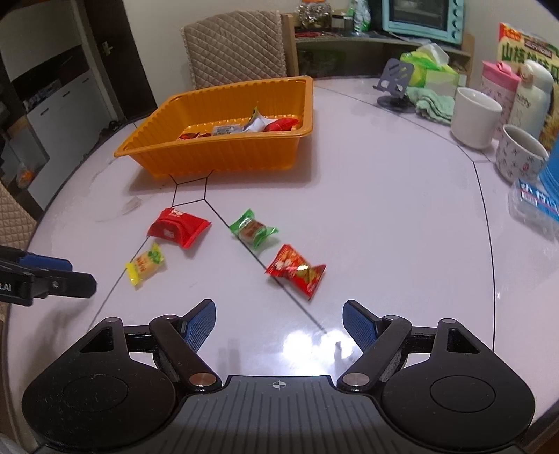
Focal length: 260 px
Prompt: Which sits further from the lens, the big red packet or the padded chair?
Response: the padded chair

Prompt: depth of the white mug
[m]
Response: approx. 0.282 m

Prompt: Camera-to-yellow candy at (145, 264) range? [m]
Response: approx. 0.246 m

Prompt: The tissue pack at (433, 70) from the yellow candy at (145, 264), distance? [m]
Response: approx. 0.629 m

Prompt: Do you know how wide the big red packet is? [m]
Response: approx. 0.035 m

Prompt: Measure the straight-line distance from the green-wrapped candy at (253, 229) to the phone stand at (393, 84). [m]
Response: approx. 0.388 m

Prompt: Please tell me the depth of the small red candy at (297, 271) as seen from the camera. [m]
Response: approx. 0.214 m

Prompt: How far does the tissue pack lie from the point of view of this shot? [m]
Response: approx. 0.396 m

